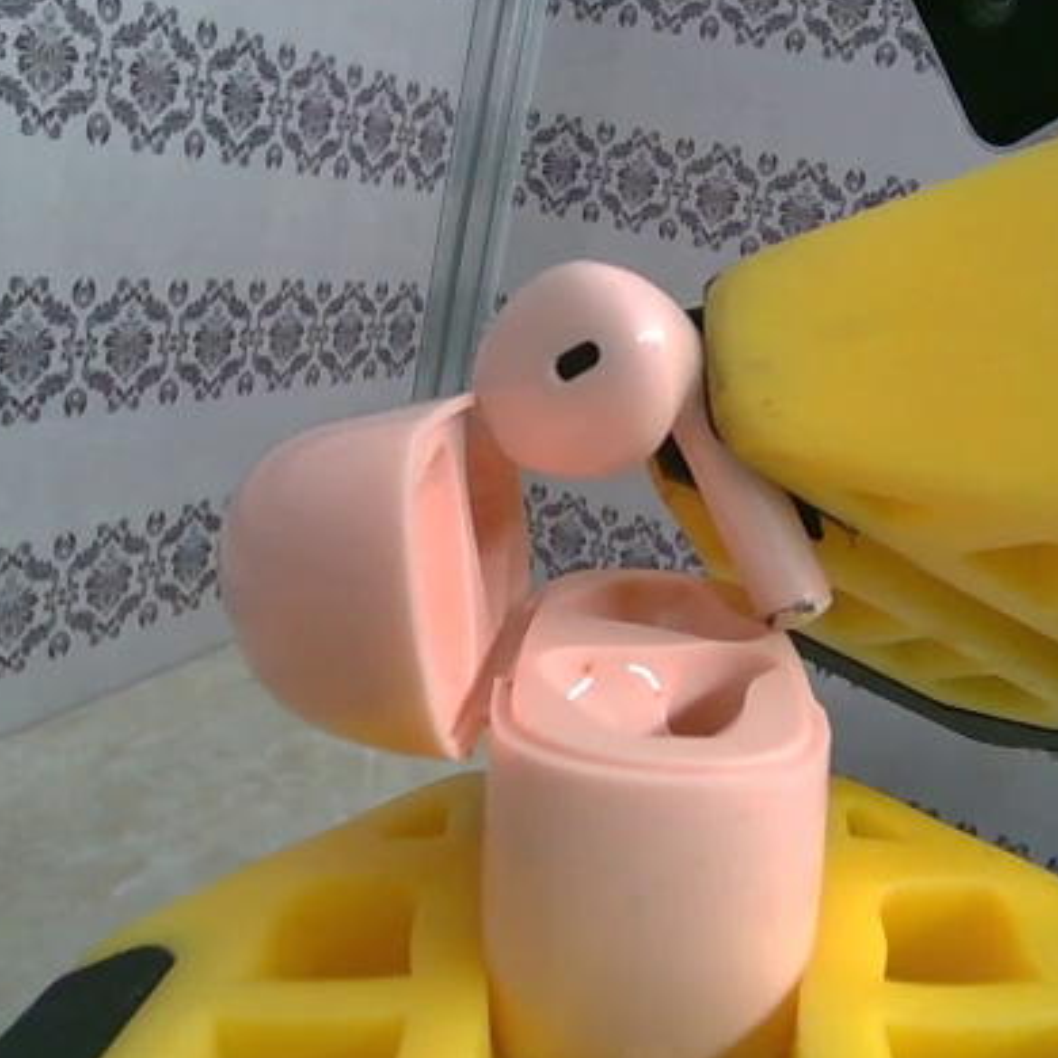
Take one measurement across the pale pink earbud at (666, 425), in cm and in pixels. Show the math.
Actual size ≈ 2.7 cm
Opposite edges: (498, 320), (794, 506)
Size in the image = √((794 − 498)² + (506 − 320)²) = 350 px
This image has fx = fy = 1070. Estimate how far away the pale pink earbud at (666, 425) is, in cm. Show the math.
Distance = focal length × actual size / size in the image = 1070 × 2.7 / 350 = 8.3 cm
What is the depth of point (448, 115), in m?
0.753
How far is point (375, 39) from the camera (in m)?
0.662
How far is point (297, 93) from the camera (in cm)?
61.3
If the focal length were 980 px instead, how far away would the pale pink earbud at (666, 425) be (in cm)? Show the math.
Distance = focal length × actual size / size in the image = 980 × 2.7 / 350 = 7.6 cm
